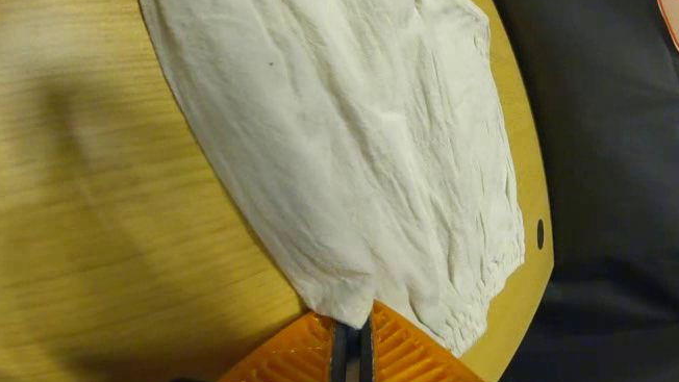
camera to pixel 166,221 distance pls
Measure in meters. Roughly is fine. 0.10 meters
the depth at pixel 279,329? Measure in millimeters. 124 millimeters
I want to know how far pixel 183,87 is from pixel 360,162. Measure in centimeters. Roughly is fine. 9 centimeters
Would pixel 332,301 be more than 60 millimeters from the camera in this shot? yes
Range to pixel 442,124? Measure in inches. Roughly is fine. 9 inches
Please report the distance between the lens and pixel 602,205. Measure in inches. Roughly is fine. 21 inches
